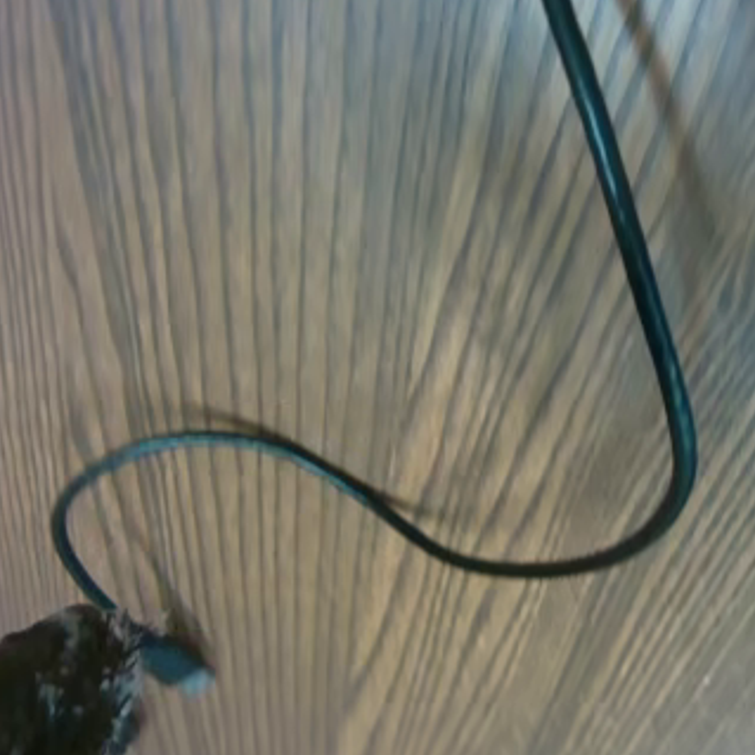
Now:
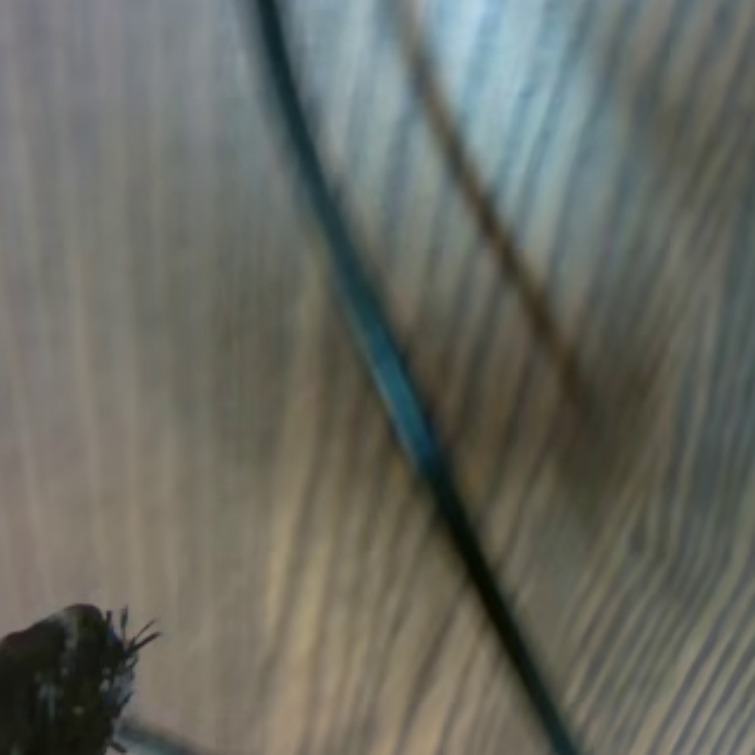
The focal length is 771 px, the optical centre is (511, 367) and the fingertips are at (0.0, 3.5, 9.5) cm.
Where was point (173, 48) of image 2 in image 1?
out of view
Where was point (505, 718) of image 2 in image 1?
[601, 448]
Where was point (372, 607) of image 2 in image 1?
[504, 348]
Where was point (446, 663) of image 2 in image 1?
[559, 397]
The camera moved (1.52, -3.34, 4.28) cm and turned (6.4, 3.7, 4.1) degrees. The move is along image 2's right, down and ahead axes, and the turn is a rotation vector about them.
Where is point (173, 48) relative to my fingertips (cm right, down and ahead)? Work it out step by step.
Match in image 1: out of view, so can't triangulate
Estimated depth: about 13.4 cm
Right of the camera = (x - centre x) * depth / focal length = (173 - 511) * 13.4 / 771 = -5.9 cm
Down from the camera = (y - centre y) * depth / focal length = (48 - 367) * 13.4 / 771 = -5.5 cm
Offset = (right, down, depth) - fingertips = (-5.9, -5.5, 13.4) - (0.0, 3.5, 9.5) = (-5.9, -9.0, 3.9) cm
Is that point where the fingertips would close? no
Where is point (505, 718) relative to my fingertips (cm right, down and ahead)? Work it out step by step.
Match in image 1: (601, 448)
Lens distortion: small
Corrected for the turn = (601, 448) rotated by (-6.4, -3.7, -4.1) degrees = (561, 531)
Shift in y = 531 - 718 = -187 px
Pixels from centre = 531 - 367 = 164 px
Depth = (focal length * move down - pixels from centre * move ahead) / shift = (771 * (-3.34) - 164 * 4.28) / (-187) = (-2575.14 - 701.92) / (-187) = -3277.06 / (-187) = 17.5 cm
Right of the camera = (x - centre x) * depth / focal length = (505 - 511) * 17.5 / 771 = -0.1 cm
Down from the camera = (y - centre y) * depth / focal length = (718 - 367) * 17.5 / 771 = 8.0 cm
Offset = (right, down, depth) - fingertips = (-0.1, 8.0, 17.5) - (0.0, 3.5, 9.5) = (-0.1, 4.5, 8.0) cm
Is that point where the fingertips would close? no
